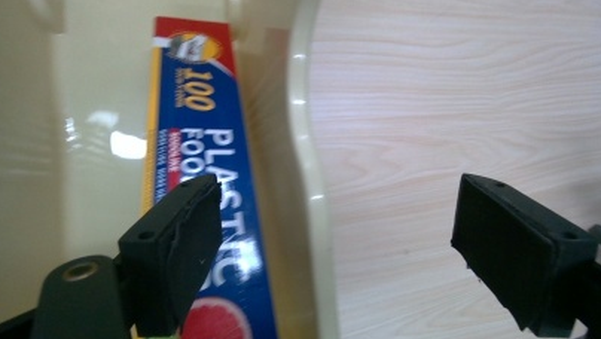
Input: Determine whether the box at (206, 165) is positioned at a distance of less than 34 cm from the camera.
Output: Yes.
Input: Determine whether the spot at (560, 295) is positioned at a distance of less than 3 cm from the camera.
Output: No.
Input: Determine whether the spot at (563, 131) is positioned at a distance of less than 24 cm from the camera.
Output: No.
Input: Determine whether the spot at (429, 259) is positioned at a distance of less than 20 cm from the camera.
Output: No.
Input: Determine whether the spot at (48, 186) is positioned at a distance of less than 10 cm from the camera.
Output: No.
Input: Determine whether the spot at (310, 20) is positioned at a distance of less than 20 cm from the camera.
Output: Yes.
